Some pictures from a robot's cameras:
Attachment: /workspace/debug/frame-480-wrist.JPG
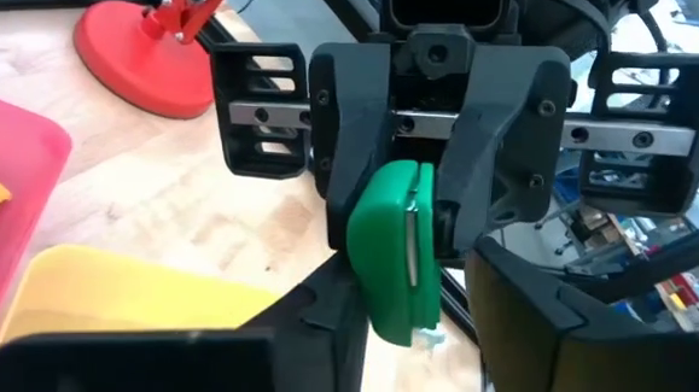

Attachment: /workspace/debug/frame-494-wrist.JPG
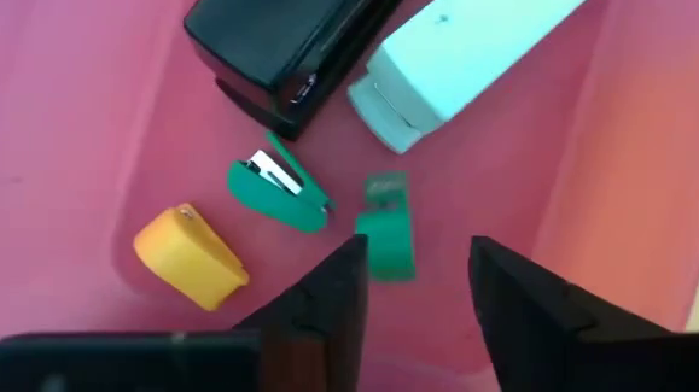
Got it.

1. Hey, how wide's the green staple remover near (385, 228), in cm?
1.8 cm
